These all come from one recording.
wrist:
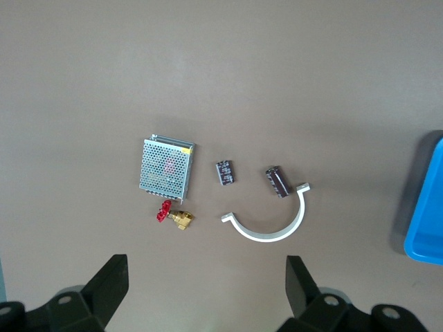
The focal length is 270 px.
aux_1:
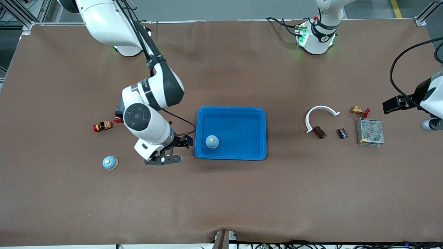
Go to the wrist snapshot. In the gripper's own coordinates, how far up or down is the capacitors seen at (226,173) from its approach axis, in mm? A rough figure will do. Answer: up: 19
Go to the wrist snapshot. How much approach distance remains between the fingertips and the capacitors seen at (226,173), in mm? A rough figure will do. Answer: 396
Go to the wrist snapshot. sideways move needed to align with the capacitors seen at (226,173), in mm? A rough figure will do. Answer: right: 14
